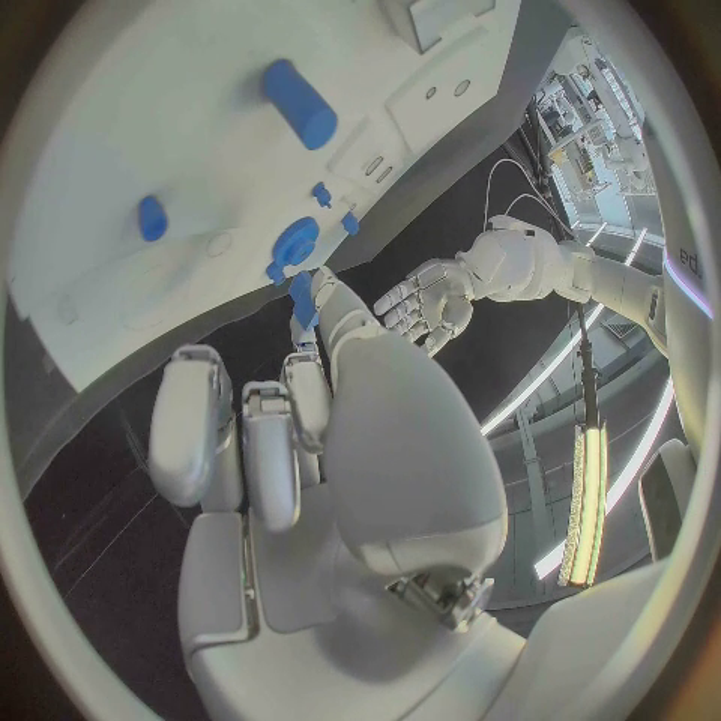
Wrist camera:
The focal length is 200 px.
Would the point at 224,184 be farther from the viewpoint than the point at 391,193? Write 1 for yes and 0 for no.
0

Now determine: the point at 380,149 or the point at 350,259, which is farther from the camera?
point at 350,259

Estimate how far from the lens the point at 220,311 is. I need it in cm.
21.9

